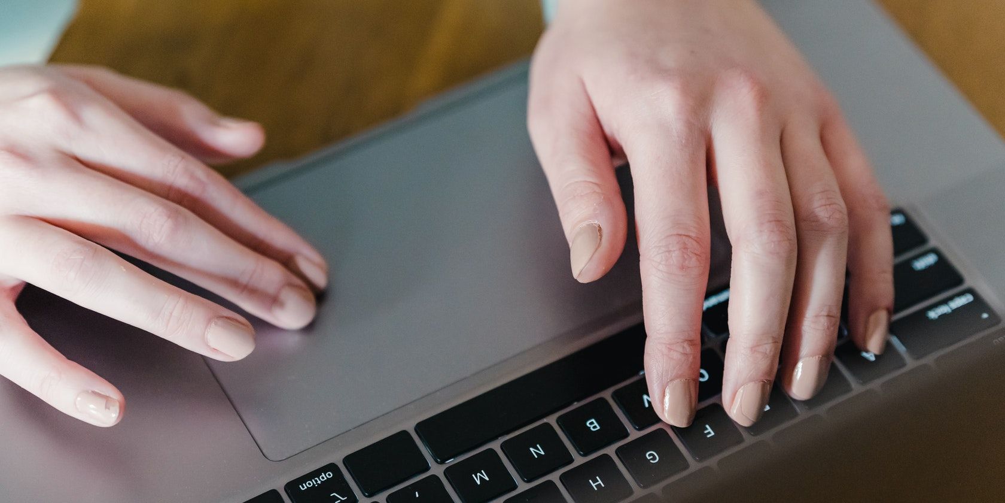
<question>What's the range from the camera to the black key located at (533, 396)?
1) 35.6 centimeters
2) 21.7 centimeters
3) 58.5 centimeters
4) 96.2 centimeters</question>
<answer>1) 35.6 centimeters</answer>
